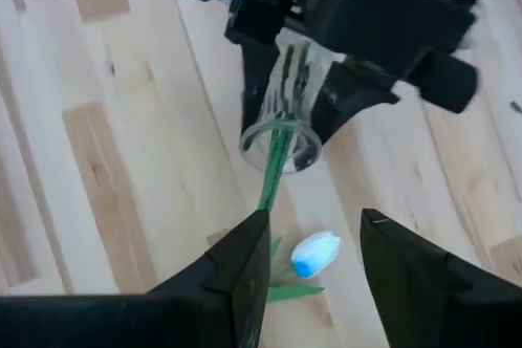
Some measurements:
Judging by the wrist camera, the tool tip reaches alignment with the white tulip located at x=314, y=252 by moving down.
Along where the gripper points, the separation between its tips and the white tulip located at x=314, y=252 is 0.154 metres.
